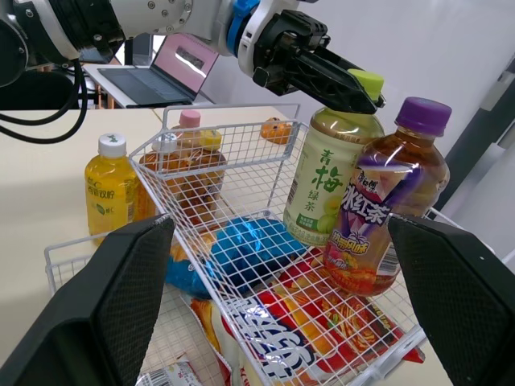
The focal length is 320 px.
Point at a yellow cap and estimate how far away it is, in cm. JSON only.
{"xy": [210, 141], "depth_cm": 41.3}
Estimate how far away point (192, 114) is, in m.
0.443
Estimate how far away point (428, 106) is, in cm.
18.5
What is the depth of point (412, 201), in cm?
20.1
